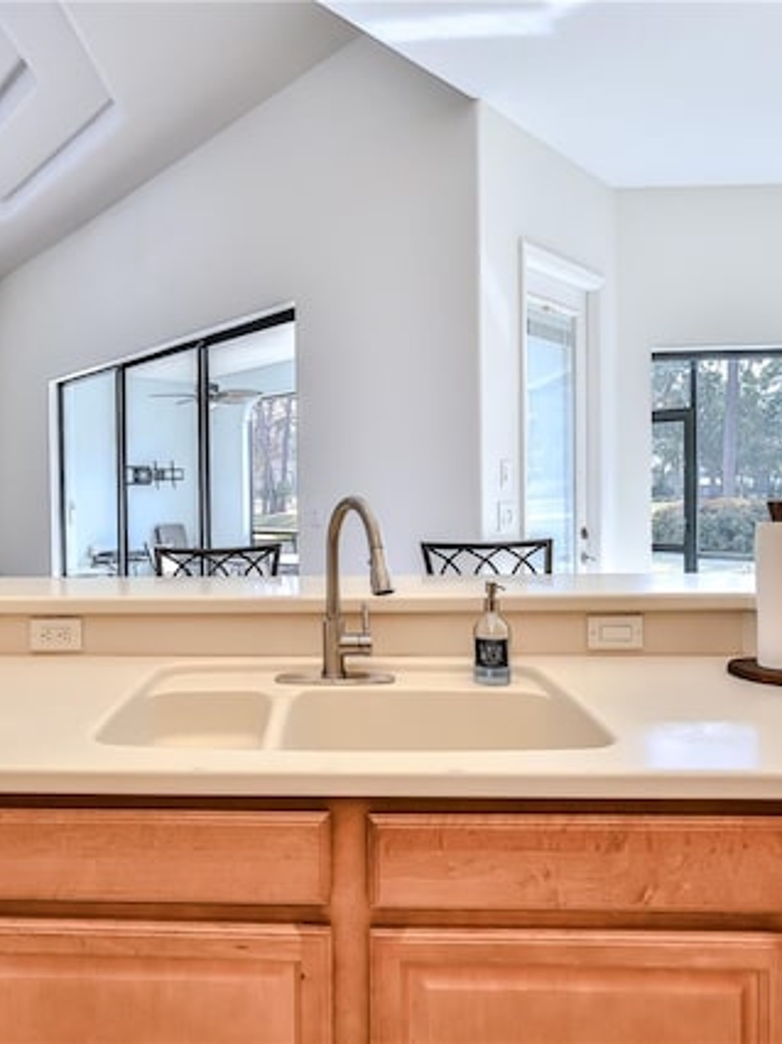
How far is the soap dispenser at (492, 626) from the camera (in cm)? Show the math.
Edge pixels: (492, 580), (491, 685)
Real size ≈ 19.7 cm
Size in the image = √((492 - 491)² + (685 - 580)²) = 105 px
Focal length ≈ 730 px
Depth = focal length × real size / size in the image = 730 × 19.7 / 105 = 137.0 cm
